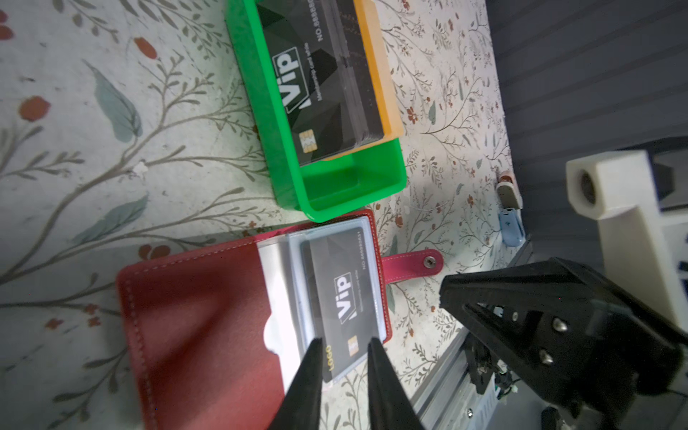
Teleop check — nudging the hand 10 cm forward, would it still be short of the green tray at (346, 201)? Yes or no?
No.

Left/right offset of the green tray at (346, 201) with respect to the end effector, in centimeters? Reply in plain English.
That's 0.3 cm right.

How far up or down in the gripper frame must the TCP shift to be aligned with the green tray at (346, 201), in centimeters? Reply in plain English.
Approximately 3.2 cm up.

